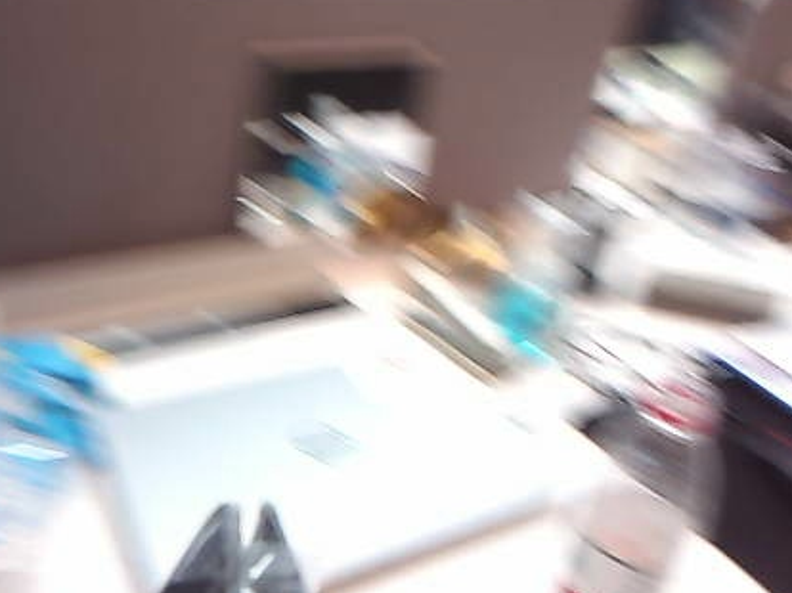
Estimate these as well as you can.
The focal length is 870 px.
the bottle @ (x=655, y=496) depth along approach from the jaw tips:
25 cm
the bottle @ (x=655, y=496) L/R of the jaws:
right
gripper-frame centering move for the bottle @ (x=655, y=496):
right by 17 cm, then down by 27 cm
